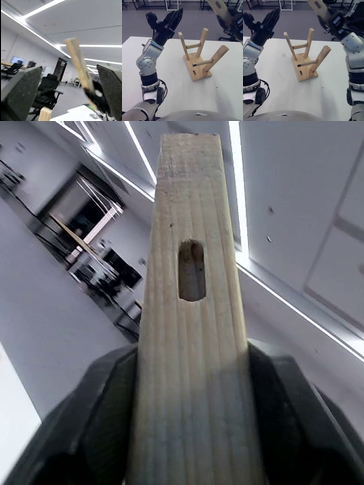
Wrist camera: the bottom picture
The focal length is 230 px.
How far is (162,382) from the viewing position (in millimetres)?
78

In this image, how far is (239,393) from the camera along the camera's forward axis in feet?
0.239

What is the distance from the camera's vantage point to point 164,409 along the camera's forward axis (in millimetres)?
73

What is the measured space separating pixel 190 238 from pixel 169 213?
0.063 feet

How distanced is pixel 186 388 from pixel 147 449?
2.1 centimetres

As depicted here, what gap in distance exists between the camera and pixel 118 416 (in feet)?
0.212

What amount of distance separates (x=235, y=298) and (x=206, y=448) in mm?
54

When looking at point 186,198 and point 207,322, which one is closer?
point 207,322

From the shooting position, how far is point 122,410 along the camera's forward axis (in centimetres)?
6.7

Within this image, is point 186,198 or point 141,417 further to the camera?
point 186,198

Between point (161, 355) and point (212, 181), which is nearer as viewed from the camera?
point (161, 355)

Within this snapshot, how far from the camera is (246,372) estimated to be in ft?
0.250

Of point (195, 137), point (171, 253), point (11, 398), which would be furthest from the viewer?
point (11, 398)

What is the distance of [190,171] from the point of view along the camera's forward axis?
0.429 ft

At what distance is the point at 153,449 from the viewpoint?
2.66 inches

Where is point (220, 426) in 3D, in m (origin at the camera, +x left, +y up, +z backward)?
(-0.012, -0.039, -0.068)

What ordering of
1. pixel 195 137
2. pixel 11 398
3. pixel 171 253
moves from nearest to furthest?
1. pixel 171 253
2. pixel 195 137
3. pixel 11 398

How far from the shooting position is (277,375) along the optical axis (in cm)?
6.1

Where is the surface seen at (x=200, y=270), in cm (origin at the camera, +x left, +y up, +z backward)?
(-0.9, 1.4, -10.5)

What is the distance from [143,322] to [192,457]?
0.163ft

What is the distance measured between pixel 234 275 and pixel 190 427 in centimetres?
6.1

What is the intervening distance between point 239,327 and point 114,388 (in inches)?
1.91

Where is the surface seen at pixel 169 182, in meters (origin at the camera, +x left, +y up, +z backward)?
(0.006, 0.063, -0.127)
